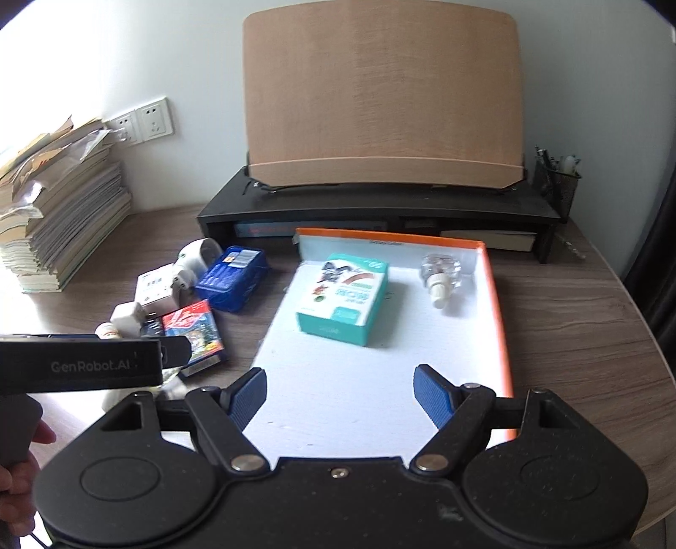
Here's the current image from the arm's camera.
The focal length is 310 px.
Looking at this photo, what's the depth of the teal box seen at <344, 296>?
12.5 in

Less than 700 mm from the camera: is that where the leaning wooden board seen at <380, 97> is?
yep

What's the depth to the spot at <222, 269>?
14.7 in

